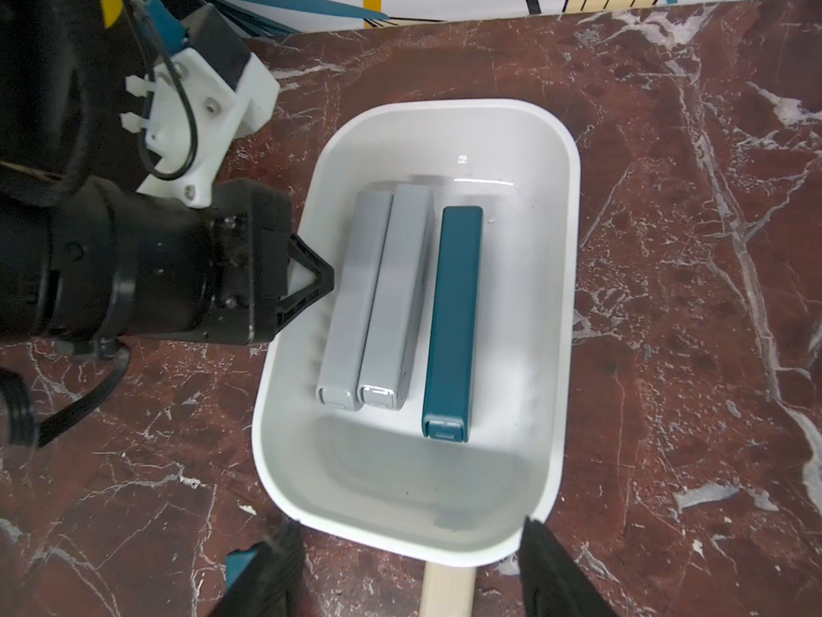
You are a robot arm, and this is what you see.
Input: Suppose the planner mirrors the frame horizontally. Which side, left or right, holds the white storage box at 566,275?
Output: left
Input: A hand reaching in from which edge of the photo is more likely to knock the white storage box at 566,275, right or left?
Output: right
